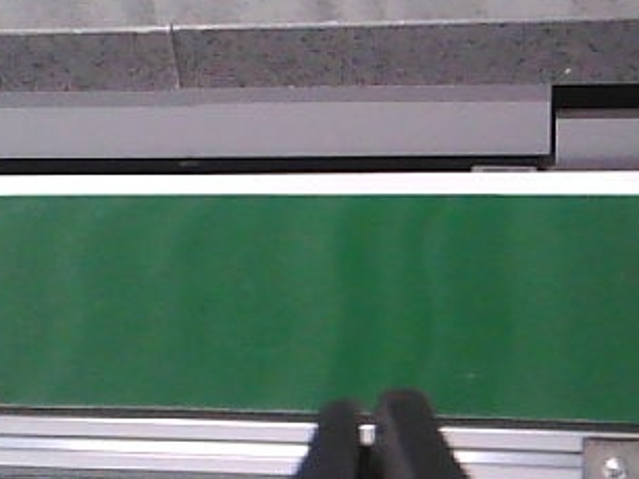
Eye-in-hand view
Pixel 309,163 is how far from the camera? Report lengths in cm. 65.6
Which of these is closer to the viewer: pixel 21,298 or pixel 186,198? pixel 21,298
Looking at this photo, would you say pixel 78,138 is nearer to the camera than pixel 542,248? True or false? false
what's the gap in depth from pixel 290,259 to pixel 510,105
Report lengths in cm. 20.9
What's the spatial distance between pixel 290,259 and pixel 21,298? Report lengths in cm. 10.3
